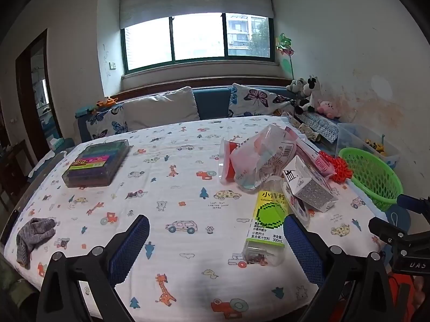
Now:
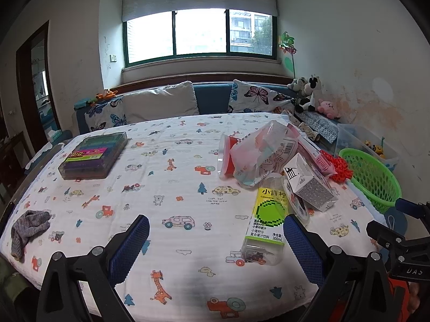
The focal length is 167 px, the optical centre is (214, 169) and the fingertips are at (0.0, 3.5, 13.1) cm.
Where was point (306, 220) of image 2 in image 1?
[306, 221]
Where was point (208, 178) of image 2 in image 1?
[210, 183]
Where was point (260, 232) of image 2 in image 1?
[261, 234]
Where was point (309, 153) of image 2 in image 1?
[307, 155]
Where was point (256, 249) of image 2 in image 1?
[257, 251]
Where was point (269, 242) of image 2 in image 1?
[269, 244]
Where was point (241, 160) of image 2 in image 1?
[241, 164]
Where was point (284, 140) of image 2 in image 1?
[282, 143]
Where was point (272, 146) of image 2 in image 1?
[270, 150]
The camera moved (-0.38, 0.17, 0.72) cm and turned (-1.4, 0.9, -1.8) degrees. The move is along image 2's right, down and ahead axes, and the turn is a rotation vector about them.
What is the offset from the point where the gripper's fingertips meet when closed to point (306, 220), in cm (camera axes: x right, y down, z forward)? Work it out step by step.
In image 1: (306, 221)
Lens distortion: too large to triangulate
Depth by eye ≈ 21.7 cm
Right of the camera ≈ 13.9 cm
Down from the camera ≈ 7.8 cm
From the fingertips = (right, down, depth) - fingertips = (13.9, 7.8, 21.7) - (0.0, 3.5, 13.1) = (13.9, 4.3, 8.6) cm
Would the fingertips close on that exact spot? no
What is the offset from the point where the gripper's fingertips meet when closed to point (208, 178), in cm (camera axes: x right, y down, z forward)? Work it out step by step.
In image 1: (210, 183)
Lens distortion: small
Without the rotation = (210, 183) rotated by (1.4, -0.9, 1.8) degrees = (207, 179)
Parallax in x = 207 - 208 = -1 px, too small to triangulate
Depth by eye ≈ 35.0 cm
Right of the camera = (x - centre x) * depth / focal length = (208 - 214) * 35.0 / 167 = -1.3 cm
Down from the camera = (y - centre y) * depth / focal length = (178 - 169) * 35.0 / 167 = 1.9 cm
From the fingertips = (right, down, depth) - fingertips = (-1.3, 1.9, 35.0) - (0.0, 3.5, 13.1) = (-1.3, -1.6, 21.9) cm
Would the fingertips close on that exact spot? no
